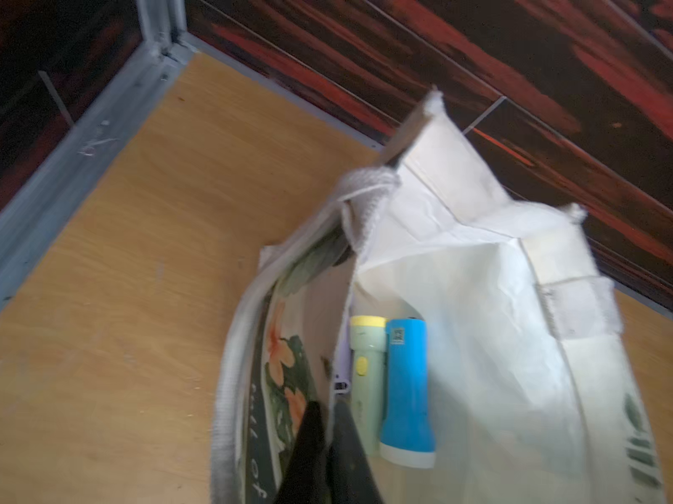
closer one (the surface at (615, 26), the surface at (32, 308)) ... The surface at (32, 308).
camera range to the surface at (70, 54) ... 29.4 cm.
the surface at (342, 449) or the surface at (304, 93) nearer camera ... The surface at (342, 449).
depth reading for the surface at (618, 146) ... 39.8 cm.
